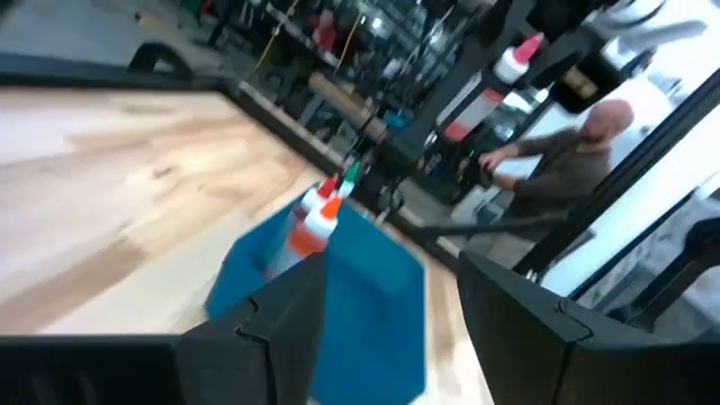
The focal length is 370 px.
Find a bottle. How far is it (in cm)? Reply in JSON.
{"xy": [488, 84], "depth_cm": 32.9}
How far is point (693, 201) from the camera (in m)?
2.39
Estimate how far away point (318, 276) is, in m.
0.09
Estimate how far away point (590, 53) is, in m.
0.35
